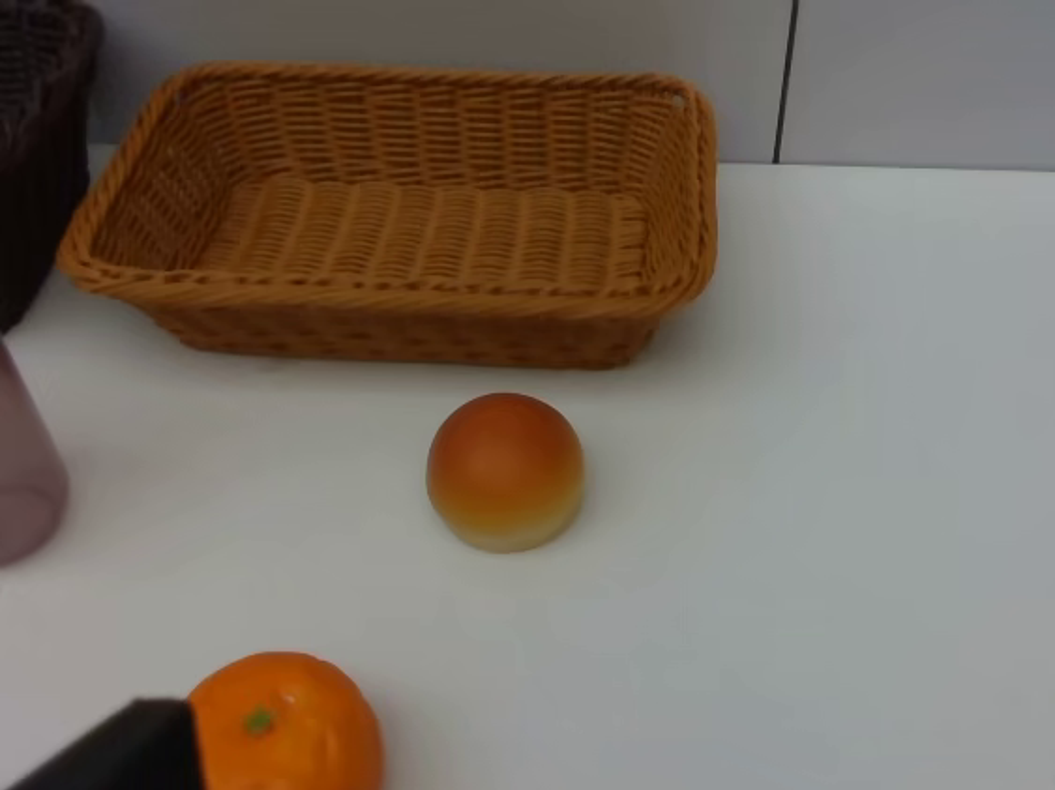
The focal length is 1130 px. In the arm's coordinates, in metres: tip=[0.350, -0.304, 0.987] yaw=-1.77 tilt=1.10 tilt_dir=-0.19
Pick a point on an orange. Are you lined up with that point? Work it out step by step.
Orange: pixel (289, 729)
Spot straight below the gripper: below the image
Error right in the image: about -0.102 m
Error up in the image: about 0.108 m
Image right, in the arm's axes = (cos(yaw), sin(yaw)) = (cos(-1.77), sin(-1.77)) = (-0.198, -0.980)
Image up, in the arm's axes = (-sin(yaw), cos(yaw)) = (0.980, -0.198)
Move = error right * image right + error up * image up = -0.102 * (-0.198, -0.980) + 0.108 * (0.980, -0.198) = (0.126, 0.079) m
Target = tip + move = (0.350, -0.304) + (0.126, 0.079) = (0.476, -0.225) m
Distance to move = sqrt(0.126^2 + 0.079^2) = 0.149 m
Lined up (within 0.02 m)? 0.149 >= 0.02, so no
